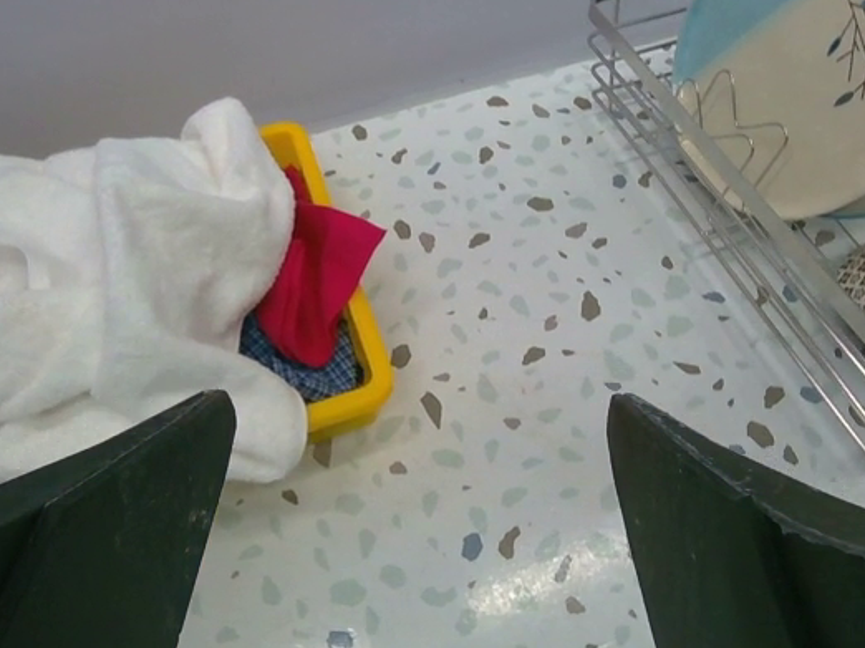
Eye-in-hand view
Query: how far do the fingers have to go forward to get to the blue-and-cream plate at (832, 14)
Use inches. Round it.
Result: 13
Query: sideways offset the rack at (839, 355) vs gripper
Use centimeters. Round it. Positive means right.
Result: 28
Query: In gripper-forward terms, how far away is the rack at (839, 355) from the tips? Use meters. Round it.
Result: 0.18
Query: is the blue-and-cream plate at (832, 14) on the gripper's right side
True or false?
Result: True
